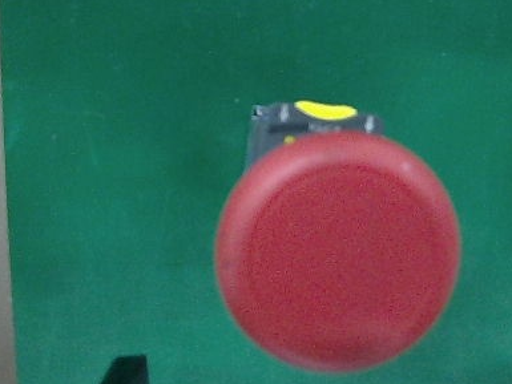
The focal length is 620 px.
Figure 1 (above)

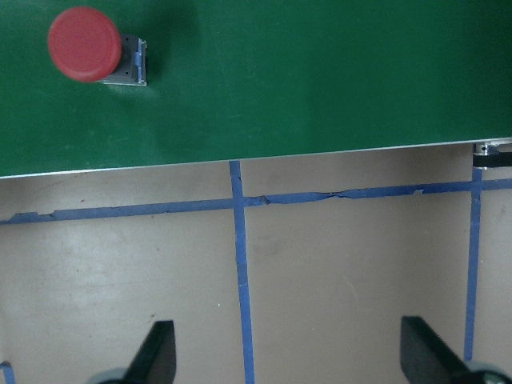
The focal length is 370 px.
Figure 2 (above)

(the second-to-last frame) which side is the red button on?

right

